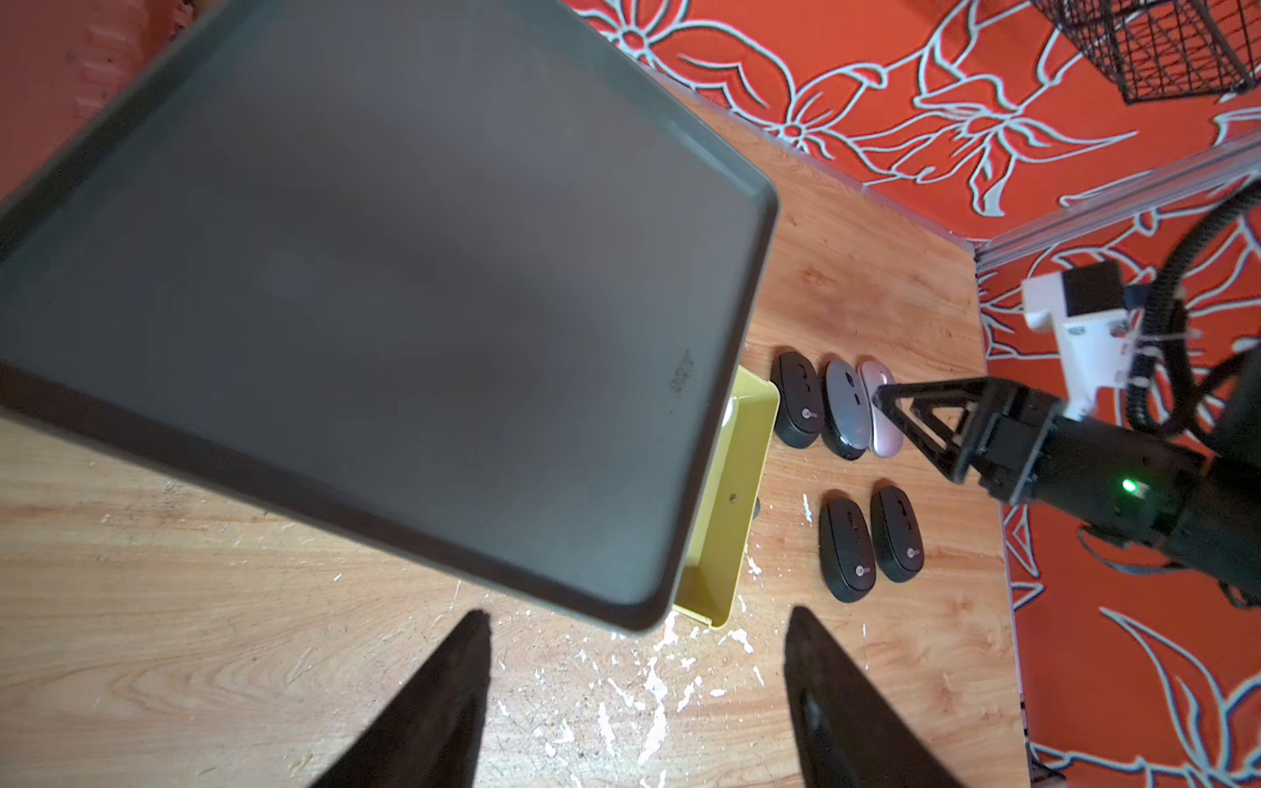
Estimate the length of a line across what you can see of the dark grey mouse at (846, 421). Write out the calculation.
True span ≈ 10.4 cm
Opposite edges: (846, 458), (848, 363)
Apparent span = √((848 - 846)² + (458 - 363)²) = 95 px
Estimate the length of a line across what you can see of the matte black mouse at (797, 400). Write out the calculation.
True span ≈ 9.8 cm
Opposite edges: (794, 351), (801, 448)
Apparent span = √((801 - 794)² + (448 - 351)²) = 97 px
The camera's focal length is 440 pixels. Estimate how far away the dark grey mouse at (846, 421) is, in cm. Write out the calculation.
Distance from the camera = focal length × true span / apparent span = 440 × 10.4 / 95 = 48.2 cm
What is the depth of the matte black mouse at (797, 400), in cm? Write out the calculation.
Distance from the camera = focal length × true span / apparent span = 440 × 9.8 / 97 = 44.5 cm
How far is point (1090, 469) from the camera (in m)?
0.268
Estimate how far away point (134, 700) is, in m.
0.240
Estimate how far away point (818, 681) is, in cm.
7.9
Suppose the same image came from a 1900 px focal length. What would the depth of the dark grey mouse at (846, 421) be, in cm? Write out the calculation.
Distance from the camera = focal length × true span / apparent span = 1900 × 10.4 / 95 = 208.0 cm
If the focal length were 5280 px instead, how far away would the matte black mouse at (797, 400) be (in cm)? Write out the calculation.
Distance from the camera = focal length × true span / apparent span = 5280 × 9.8 / 97 = 533.4 cm
